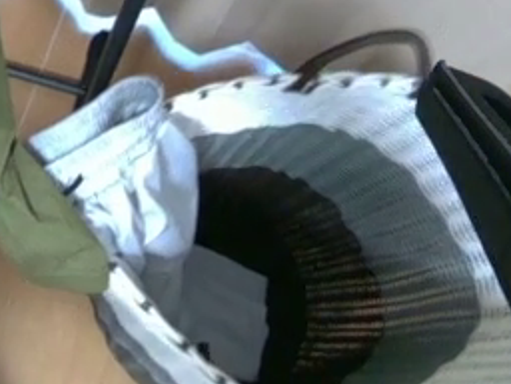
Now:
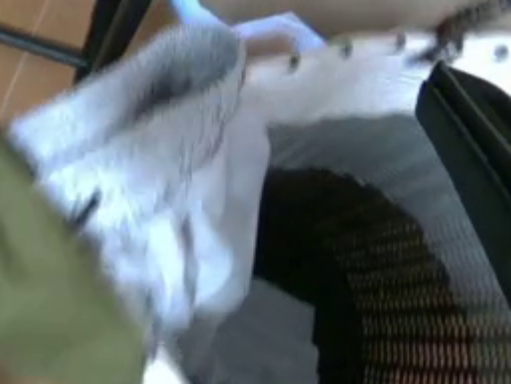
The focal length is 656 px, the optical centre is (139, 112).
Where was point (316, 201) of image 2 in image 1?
[263, 192]
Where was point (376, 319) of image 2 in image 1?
[314, 284]
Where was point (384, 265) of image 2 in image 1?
[318, 241]
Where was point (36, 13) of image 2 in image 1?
[43, 53]
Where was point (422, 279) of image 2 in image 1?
[344, 250]
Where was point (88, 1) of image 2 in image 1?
[84, 41]
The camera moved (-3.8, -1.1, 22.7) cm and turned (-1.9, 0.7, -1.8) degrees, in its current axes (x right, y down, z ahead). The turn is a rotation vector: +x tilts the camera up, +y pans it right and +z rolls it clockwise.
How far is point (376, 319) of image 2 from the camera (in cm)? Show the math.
Match in image 1: (314, 284)
Lens distortion: small
Corrected for the turn = (314, 284) rotated by (1.9, -0.7, 1.8) degrees = (299, 266)
Parallax in x = 299 - 376 = -77 px
Pixels from centre = 299 - 139 = 160 px
Depth = (focal length * move right - pixels from centre * move ahead) / parallax = (656 * (-3.8) - 160 * 22.7) / (-77) = (-2492.8 - 3632) / (-77) = -6124.8 / (-77) = 79.5 cm
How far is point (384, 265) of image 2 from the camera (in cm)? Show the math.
Match in image 1: (318, 241)
Lens distortion: small
Corrected for the turn = (318, 241) rotated by (1.9, -0.7, 1.8) degrees = (305, 224)
Parallax in x = 305 - 384 = -79 px
Pixels from centre = 305 - 139 = 166 px
Depth = (focal length * move right - pixels from centre * move ahead) / parallax = (656 * (-3.8) - 166 * 22.7) / (-79) = (-2492.8 - 3768.2) / (-79) = -6261 / (-79) = 79.3 cm
